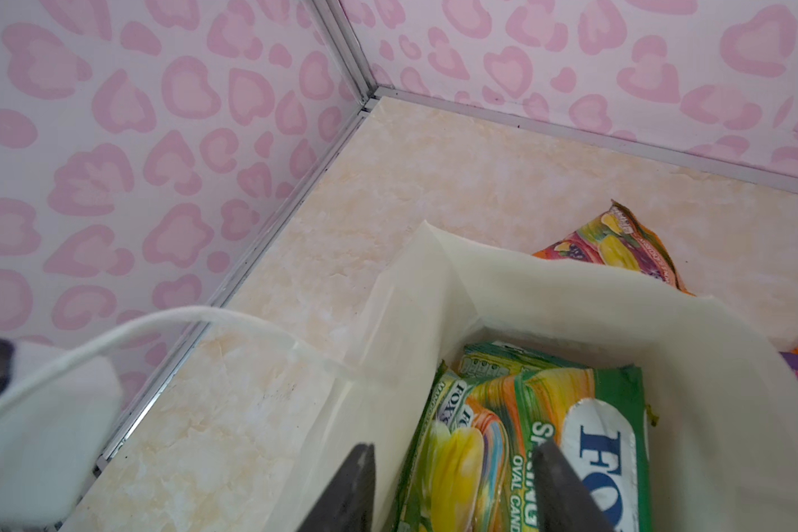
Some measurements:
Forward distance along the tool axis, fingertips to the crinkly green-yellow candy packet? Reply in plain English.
Approx. 94 millimetres.
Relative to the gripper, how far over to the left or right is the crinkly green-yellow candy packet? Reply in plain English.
I'd say 34 millimetres to the right.
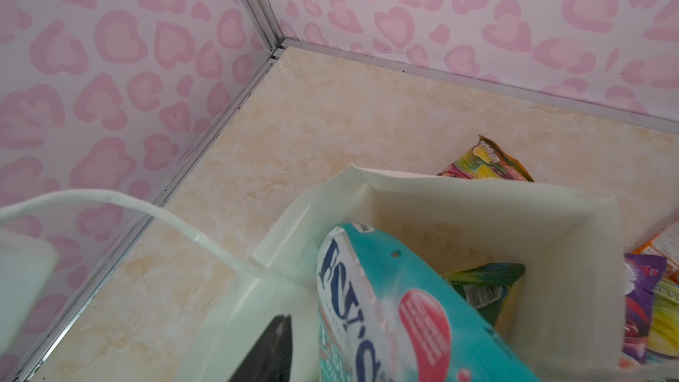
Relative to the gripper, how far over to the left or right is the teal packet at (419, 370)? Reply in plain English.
I'd say 10 millimetres to the right.
